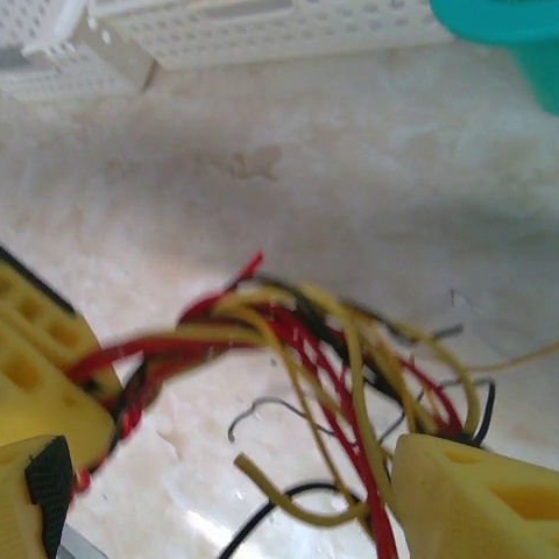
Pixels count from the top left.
To reach the white basket @ column 185, row 34, which way would the teal basket @ column 552, row 35 need to slide across the image, right or left?
left

The teal basket @ column 552, row 35 is where the white basket @ column 185, row 34 needs to go. Does it have to move closer to the camera or farther from the camera?
closer

Which vertical direction in the image leads the gripper away from the white basket @ column 185, row 34?
down

